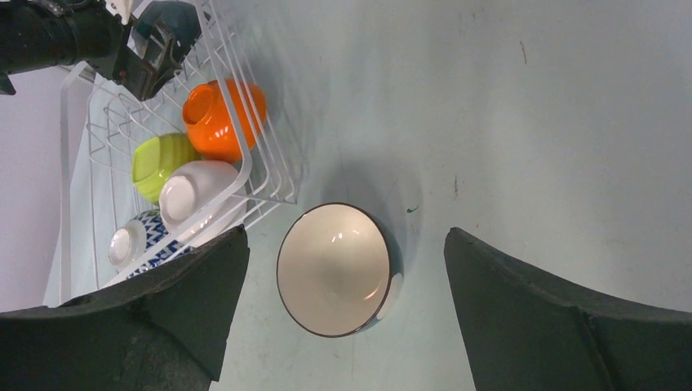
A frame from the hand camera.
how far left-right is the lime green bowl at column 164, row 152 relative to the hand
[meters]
Close to 0.23 m left.

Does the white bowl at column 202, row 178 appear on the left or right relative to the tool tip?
Should be left.

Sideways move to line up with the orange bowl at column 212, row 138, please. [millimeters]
158 mm left, approximately.

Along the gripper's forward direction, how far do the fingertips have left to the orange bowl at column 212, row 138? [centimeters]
About 23 cm, forward only.

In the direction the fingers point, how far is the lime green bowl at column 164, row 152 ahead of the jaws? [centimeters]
Roughly 24 cm ahead of the tips.

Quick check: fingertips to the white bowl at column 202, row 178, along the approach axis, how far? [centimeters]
18 cm more.

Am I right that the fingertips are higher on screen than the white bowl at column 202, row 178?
No.

